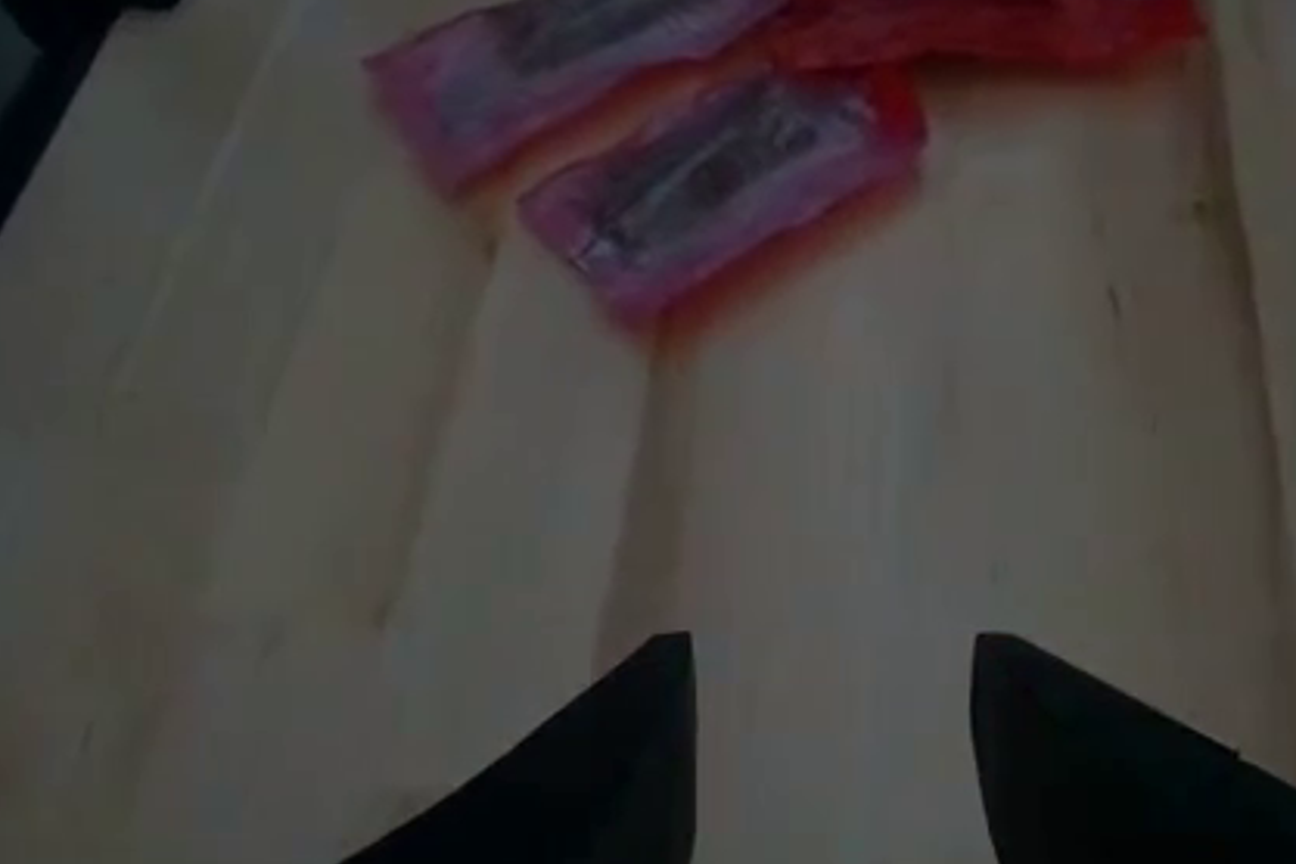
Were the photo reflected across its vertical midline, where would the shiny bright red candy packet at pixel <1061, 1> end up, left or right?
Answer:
left
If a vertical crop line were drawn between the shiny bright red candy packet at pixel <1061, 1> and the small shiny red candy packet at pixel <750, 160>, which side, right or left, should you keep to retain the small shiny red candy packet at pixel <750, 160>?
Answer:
left
